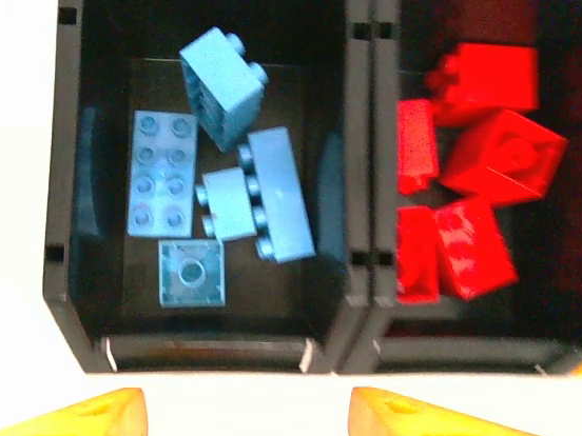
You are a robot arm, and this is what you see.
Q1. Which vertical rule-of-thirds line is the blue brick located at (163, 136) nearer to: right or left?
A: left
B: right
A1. A

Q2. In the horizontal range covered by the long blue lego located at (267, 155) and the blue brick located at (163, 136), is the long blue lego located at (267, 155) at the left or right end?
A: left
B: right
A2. B

